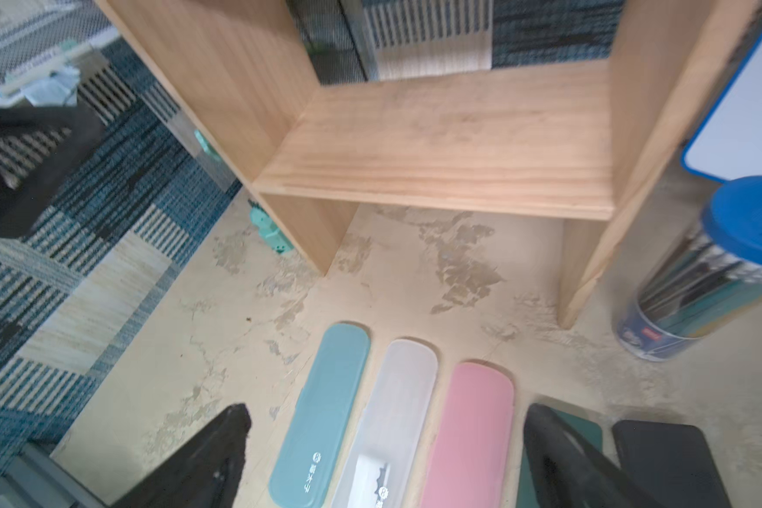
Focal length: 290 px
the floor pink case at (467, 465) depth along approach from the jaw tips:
13.7 cm
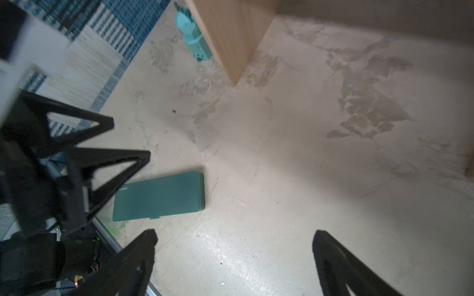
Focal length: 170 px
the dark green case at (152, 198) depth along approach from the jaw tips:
18.6 cm
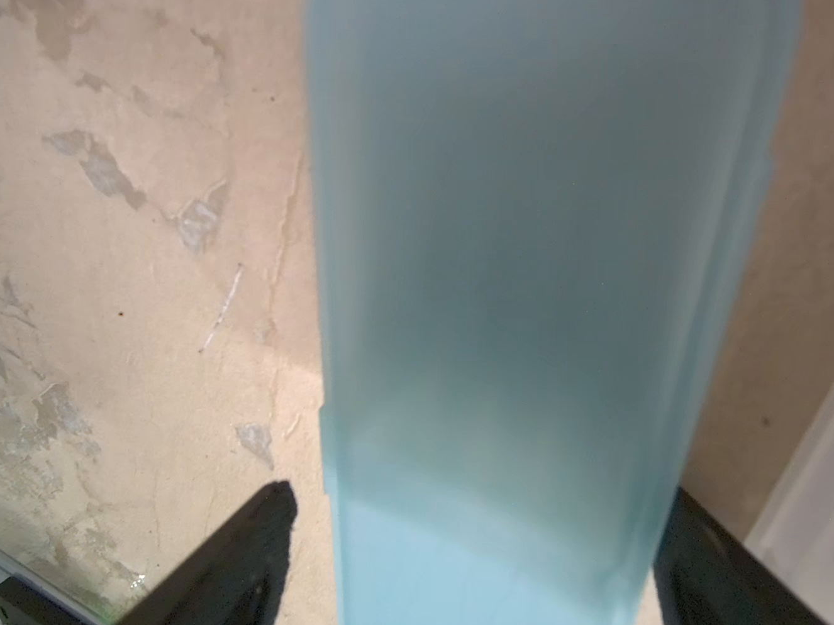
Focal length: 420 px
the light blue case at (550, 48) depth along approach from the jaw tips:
2.2 cm
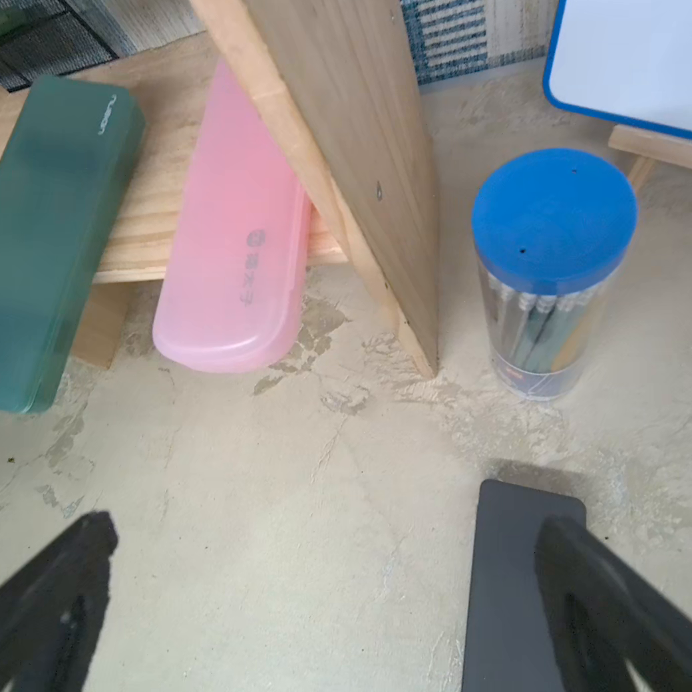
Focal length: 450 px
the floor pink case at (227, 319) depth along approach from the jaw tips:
11.9 cm
